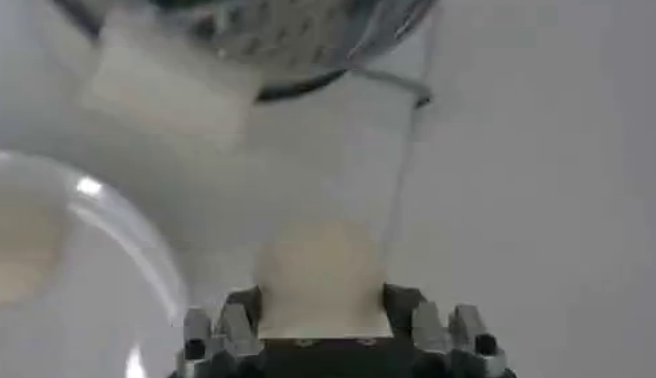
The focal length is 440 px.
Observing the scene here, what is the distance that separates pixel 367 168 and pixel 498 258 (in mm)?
170

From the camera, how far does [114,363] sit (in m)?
0.343

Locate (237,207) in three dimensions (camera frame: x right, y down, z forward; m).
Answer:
(-0.086, 0.017, 0.410)

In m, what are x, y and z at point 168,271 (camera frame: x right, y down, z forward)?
(-0.138, 0.071, 0.368)

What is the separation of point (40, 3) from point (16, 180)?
147 mm

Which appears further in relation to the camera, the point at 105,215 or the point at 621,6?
the point at 621,6

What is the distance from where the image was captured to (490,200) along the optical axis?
18.95 inches

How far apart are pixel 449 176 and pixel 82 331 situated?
388 mm

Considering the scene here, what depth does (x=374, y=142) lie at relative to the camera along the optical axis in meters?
0.494

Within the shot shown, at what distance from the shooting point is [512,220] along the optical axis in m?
0.482

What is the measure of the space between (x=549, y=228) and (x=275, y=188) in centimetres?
30.6

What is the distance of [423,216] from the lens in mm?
491

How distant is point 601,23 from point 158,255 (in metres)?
0.555

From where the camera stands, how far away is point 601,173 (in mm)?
522

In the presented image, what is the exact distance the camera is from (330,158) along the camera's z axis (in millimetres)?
465

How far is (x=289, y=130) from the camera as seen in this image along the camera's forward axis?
44.4 centimetres

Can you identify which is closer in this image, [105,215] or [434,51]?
[105,215]

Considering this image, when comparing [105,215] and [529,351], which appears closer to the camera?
[105,215]

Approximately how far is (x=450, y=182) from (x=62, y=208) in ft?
1.249

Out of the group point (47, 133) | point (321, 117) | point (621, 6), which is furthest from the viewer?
point (621, 6)

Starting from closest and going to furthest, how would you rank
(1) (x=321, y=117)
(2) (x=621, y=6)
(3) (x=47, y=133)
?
(3) (x=47, y=133), (1) (x=321, y=117), (2) (x=621, y=6)

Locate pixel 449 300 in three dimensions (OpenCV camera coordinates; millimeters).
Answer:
(129, 119, 471)

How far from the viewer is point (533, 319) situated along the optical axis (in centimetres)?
47.6
